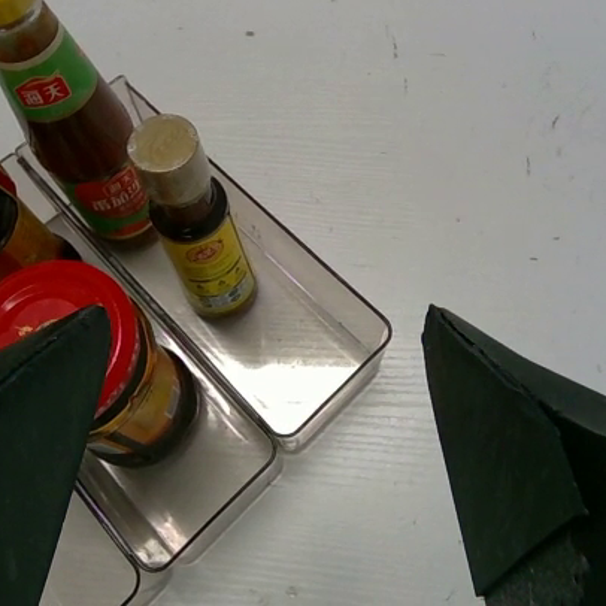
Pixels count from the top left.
<question>I want to know the distance between the gripper fingertips and the tall yellow-capped sauce bottle seen at (51, 91). [cm]</question>
<answer>16.5 cm</answer>
<question>Find the left/right offset of the small yellow-capped bottle seen at (188, 215) relative to the tips of the gripper. [cm]</question>
<answer>left by 3.8 cm</answer>
<question>How deep is the small yellow-capped bottle seen at (188, 215) relative to the fingertips, in the gripper's pointing direction? [cm]</question>
<answer>9.0 cm</answer>
